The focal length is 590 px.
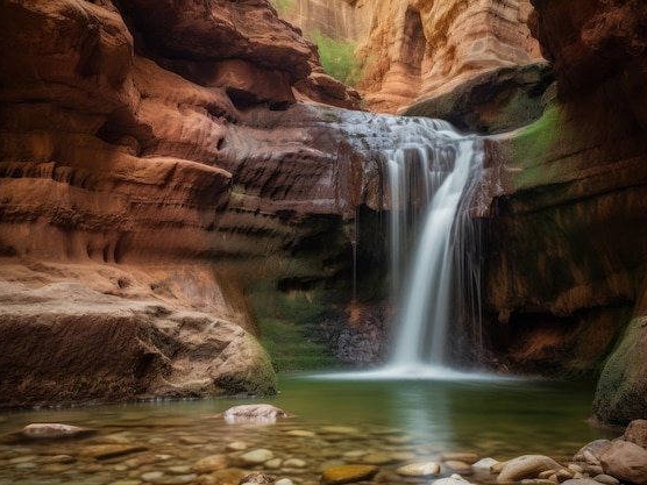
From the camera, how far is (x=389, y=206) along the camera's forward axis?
11.7 m

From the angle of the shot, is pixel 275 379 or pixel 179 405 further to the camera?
pixel 275 379

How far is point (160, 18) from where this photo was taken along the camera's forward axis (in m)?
11.5

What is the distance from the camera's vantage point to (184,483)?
302cm

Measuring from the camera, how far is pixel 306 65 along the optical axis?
45.9 ft

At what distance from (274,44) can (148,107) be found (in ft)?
12.5

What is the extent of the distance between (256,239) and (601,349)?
6509 millimetres

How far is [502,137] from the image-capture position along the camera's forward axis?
11.6 m

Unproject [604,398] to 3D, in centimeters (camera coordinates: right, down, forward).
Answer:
(226, 125, 475)

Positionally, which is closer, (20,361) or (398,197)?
(20,361)

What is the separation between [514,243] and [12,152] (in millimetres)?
8485

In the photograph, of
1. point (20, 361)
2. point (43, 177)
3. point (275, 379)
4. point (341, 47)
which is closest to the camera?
point (20, 361)

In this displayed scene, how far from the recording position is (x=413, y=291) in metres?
11.7

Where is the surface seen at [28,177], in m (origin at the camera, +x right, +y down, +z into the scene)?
(-4.30, -0.95, 8.62)

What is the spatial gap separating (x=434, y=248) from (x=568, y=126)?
3.17m

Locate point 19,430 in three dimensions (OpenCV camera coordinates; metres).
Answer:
(-2.20, 1.36, 4.28)

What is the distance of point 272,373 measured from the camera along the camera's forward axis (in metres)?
7.04

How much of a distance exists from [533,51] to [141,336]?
19448 millimetres

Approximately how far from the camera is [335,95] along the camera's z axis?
17703mm

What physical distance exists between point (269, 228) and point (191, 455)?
835 cm

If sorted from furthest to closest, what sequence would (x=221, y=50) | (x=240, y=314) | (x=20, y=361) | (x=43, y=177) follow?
(x=221, y=50) > (x=240, y=314) > (x=43, y=177) > (x=20, y=361)

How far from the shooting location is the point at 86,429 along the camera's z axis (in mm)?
4320

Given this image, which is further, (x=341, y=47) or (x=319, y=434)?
(x=341, y=47)
